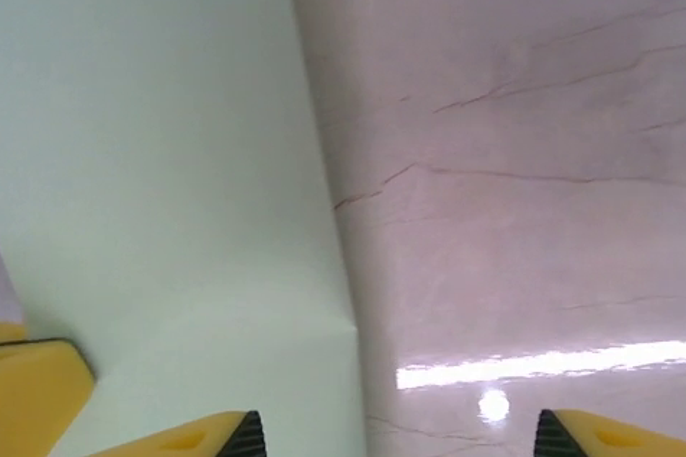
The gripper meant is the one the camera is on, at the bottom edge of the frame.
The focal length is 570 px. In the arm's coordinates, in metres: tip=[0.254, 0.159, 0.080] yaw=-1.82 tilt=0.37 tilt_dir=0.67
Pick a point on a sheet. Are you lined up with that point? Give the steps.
Sheet: pixel (152, 166)
Where the gripper would land: (471, 294)
Offset right in the image ≈ -0.071 m
Offset up in the image ≈ 0.039 m
Image right, in the arm's axes = (cos(yaw), sin(yaw)) = (cos(-1.82), sin(-1.82)) = (-0.247, -0.969)
Image up, in the arm's axes = (-sin(yaw), cos(yaw)) = (0.969, -0.247)
Move = offset right × image right + offset up × image up = -0.071 × (-0.247, -0.969) + 0.039 × (0.969, -0.247) = (0.055, 0.059) m
New position = tip + move = (0.254, 0.159) + (0.055, 0.059) = (0.309, 0.218) m
Length of the move = √(0.055² + 0.059²) = 0.081 m
Lined up (within 0.02 m)? 0.081 ≥ 0.02, so no
